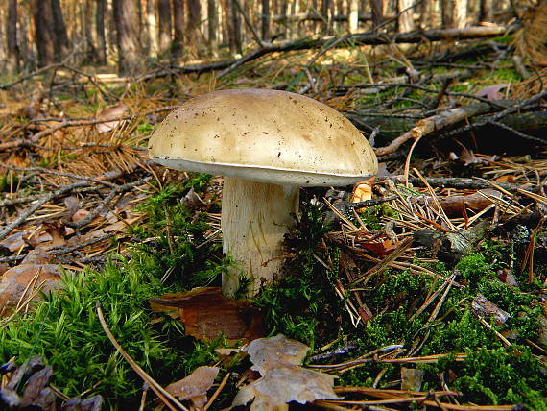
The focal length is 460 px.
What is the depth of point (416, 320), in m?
0.257
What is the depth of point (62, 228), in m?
0.381
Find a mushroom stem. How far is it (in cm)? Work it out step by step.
Position in the image: (255, 229)
Endpoints: (248, 296), (261, 182)
Apparent size = sqrt((261 - 248)**2 + (296 - 182)**2) = 115 px
Actual size ~ 6.8 cm
Distance = focal length * actual size / apparent size = 460 * 6.8 / 115 = 27.2 cm
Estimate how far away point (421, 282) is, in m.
0.279
